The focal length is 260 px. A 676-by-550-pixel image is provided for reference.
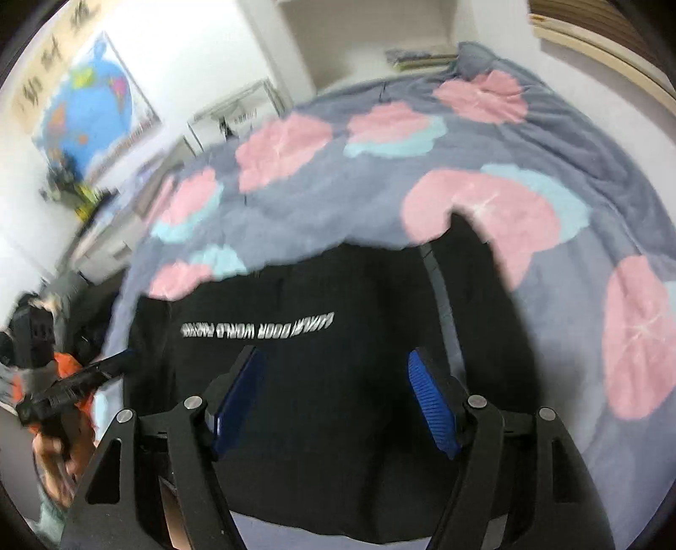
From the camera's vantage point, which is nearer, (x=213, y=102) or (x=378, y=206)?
(x=378, y=206)

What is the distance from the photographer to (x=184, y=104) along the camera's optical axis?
74.3 centimetres

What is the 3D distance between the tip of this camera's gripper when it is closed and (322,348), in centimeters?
7.4

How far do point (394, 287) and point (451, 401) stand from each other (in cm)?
16.0

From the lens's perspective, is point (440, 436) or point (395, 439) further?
point (395, 439)

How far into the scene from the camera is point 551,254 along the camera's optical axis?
0.825 feet

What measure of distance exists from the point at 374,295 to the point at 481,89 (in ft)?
2.29

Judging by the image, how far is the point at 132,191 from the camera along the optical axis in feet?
2.32

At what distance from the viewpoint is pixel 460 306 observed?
7.58 inches

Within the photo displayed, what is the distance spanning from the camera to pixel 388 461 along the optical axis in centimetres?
16.3

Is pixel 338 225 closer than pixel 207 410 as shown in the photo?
No

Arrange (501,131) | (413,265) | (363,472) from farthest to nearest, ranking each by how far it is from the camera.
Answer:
1. (501,131)
2. (413,265)
3. (363,472)

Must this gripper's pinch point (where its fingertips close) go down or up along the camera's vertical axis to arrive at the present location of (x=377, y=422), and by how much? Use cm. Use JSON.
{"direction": "down", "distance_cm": 6.8}

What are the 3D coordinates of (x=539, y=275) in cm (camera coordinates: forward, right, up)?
(24.6, 24.8, 1.0)

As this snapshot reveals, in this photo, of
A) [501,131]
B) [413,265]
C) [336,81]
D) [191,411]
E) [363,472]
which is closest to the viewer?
[191,411]

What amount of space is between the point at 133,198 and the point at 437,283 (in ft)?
3.04

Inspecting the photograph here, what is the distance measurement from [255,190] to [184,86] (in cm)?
72.2

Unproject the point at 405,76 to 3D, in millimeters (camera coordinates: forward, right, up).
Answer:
(592, 213, 633)

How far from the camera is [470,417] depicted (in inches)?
2.52

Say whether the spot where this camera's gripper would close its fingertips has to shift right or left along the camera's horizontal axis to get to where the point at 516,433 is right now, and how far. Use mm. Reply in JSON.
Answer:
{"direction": "right", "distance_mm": 55}

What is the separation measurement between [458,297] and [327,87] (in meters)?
0.85

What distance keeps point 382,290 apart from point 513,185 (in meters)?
0.31

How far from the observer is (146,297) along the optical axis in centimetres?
33.8

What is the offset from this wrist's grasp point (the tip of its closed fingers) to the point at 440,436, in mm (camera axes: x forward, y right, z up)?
(-59, 33, -14)

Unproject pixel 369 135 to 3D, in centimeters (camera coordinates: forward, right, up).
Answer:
(50.8, 7.5, 32.6)

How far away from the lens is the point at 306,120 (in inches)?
23.78

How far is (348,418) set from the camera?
17.8cm
